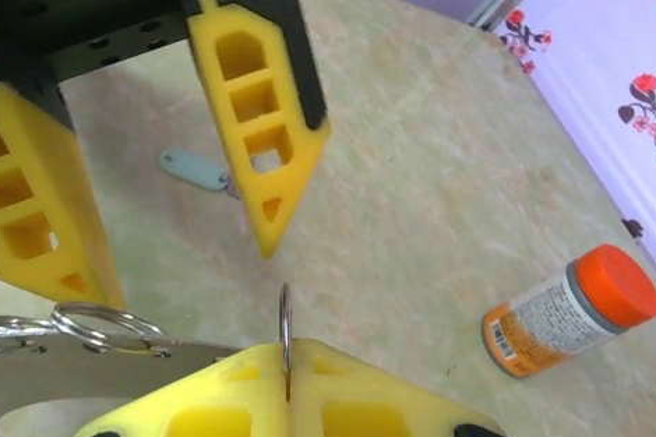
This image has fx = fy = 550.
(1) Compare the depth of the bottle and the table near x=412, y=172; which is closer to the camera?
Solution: The bottle is closer to the camera.
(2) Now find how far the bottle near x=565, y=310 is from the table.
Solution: Best guess: 18.2 cm.
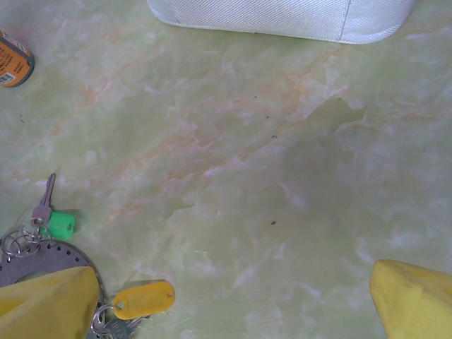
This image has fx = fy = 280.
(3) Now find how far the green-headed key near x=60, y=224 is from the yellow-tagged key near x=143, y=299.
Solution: Best guess: 10.4 cm.
